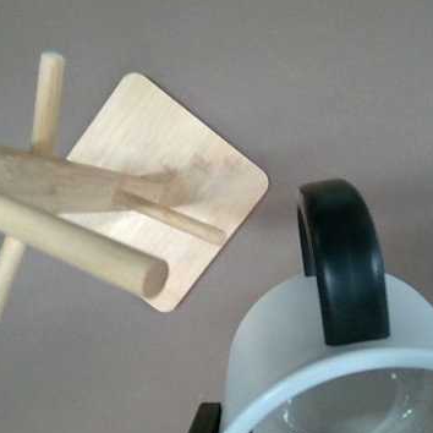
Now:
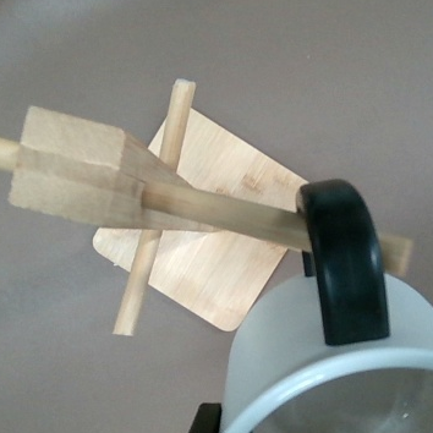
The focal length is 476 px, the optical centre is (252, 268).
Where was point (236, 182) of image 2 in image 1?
[185, 161]
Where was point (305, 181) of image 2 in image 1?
[256, 167]
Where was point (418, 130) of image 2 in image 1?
[384, 124]
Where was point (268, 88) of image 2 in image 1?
[229, 62]
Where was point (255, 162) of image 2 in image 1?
[206, 140]
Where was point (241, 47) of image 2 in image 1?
[205, 14]
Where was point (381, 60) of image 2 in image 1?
[353, 43]
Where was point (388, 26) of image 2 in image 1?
[365, 5]
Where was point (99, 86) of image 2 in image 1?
[52, 43]
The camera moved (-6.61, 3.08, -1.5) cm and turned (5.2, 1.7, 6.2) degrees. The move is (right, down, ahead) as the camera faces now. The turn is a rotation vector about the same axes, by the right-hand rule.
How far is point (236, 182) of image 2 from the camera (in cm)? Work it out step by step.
In image 1: (185, 161)
Lens distortion: small
Without the rotation = (185, 161) rotated by (-5.2, -1.7, -6.2) degrees = (163, 214)
Disparity in x = 163 − 236 = -73 px
Pixels from centre = 163 − 252 = -89 px
Depth = (focal length × move right − pixels from centre × move ahead) / disparity = (476 × (-6.61) − (-89) × (-1.5)) / (-73) = (-3146.36 − 133.5) / (-73) = -3279.86 / (-73) = 44.9 cm
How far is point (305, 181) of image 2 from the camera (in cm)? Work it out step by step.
In image 1: (256, 167)
Lens distortion: small
Without the rotation = (256, 167) rotated by (-5.2, -1.7, -6.2) degrees = (233, 212)
Disparity in x = 233 − 305 = -72 px
Pixels from centre = 233 − 252 = -19 px
Depth = (focal length × move right − pixels from centre × move ahead) / disparity = (476 × (-6.61) − (-19) × (-1.5)) / (-72) = (-3146.36 − 28.5) / (-72) = -3174.86 / (-72) = 44.1 cm
